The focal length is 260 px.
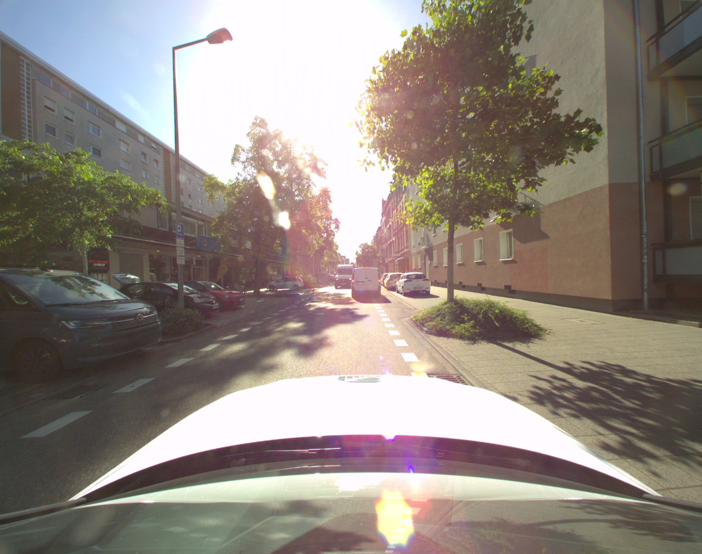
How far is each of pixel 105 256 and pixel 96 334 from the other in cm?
1408

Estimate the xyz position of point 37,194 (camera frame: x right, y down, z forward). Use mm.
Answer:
(-7132, -1780, 5878)

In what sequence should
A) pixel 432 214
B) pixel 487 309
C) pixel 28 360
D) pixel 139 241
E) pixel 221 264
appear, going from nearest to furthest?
pixel 28 360 → pixel 487 309 → pixel 432 214 → pixel 139 241 → pixel 221 264

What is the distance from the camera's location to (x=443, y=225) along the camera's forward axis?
8.44 meters

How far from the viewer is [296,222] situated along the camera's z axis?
88.0 ft

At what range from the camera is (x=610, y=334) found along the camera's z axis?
5.57m

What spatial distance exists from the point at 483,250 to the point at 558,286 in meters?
5.79

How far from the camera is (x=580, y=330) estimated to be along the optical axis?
5991 mm

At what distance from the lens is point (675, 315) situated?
6702 millimetres

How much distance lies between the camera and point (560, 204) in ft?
30.2

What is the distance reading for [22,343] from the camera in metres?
4.29

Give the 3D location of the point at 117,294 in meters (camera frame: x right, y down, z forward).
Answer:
(-5.23, 0.42, 5.76)

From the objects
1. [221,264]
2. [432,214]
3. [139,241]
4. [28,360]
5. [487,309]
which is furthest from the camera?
[221,264]

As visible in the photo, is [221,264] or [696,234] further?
[221,264]

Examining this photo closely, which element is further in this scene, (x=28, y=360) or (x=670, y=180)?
(x=670, y=180)

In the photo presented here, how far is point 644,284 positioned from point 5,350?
14138mm

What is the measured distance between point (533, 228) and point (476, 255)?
17.6ft

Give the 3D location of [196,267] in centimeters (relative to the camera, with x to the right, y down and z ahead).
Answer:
(-1420, -73, 2342)

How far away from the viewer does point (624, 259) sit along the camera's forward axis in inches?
293

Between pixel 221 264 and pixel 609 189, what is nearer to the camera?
pixel 609 189

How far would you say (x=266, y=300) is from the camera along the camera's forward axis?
1730cm

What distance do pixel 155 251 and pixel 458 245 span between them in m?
21.3

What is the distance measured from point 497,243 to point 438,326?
8969 mm
